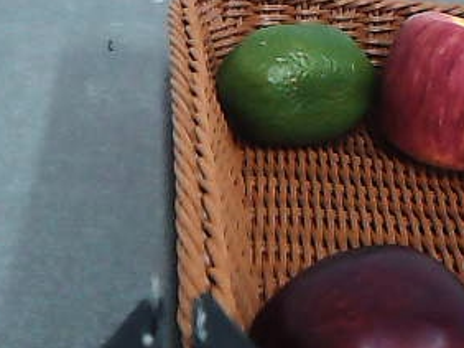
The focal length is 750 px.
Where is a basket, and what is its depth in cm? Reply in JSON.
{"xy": [259, 213], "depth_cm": 32.1}
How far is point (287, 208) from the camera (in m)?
0.327
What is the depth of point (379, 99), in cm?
36.1
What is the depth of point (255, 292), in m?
0.277
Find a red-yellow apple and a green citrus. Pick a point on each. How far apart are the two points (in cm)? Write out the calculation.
Red-yellow apple: pixel (461, 78), depth ~ 32.8 cm
Green citrus: pixel (296, 83), depth ~ 33.6 cm
Gap across the image ~ 7.0 cm
Depth gap = 33.6 - 32.8 = 0.8 cm
Total distance = sqrt(gap across the image**2 + depth gap**2) = sqrt(7.0**2 + 0.8**2) = 7.0 cm
